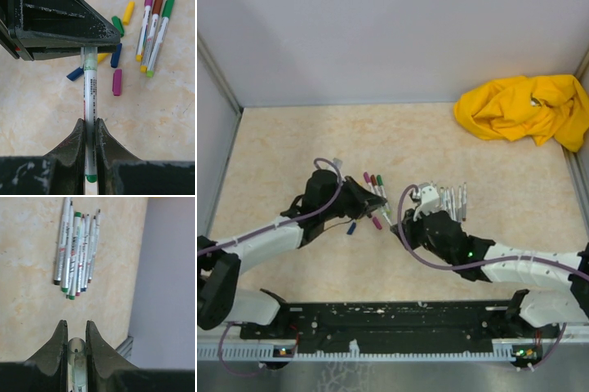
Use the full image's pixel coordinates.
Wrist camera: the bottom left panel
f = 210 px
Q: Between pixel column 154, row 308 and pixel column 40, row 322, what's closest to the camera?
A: Pixel column 40, row 322
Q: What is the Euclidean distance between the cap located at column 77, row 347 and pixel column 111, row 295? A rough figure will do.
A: ~17 inches
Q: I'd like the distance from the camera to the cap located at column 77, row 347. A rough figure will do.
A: ~5 inches
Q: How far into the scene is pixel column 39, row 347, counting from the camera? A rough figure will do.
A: ~12 inches
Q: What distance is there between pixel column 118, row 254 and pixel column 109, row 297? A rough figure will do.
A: ~4 inches
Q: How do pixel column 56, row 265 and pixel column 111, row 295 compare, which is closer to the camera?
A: Pixel column 56, row 265
